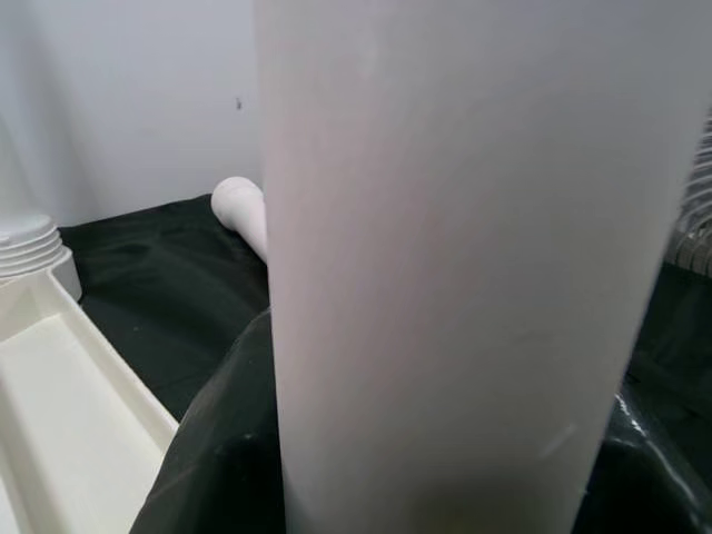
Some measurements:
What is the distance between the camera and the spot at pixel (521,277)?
4.8 cm
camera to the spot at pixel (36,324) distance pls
36.3 cm
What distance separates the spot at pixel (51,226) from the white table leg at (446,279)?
44.4 cm
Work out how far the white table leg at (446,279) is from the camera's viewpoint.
4.9 cm
